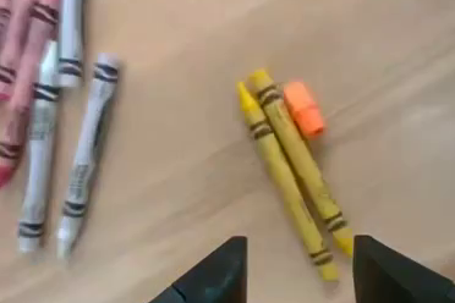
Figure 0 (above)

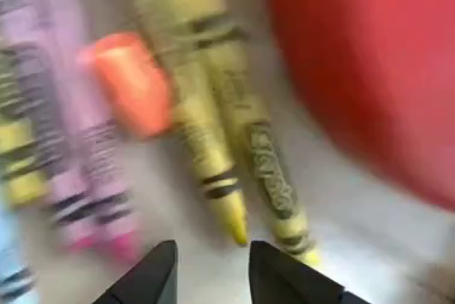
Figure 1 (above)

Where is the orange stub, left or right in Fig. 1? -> left
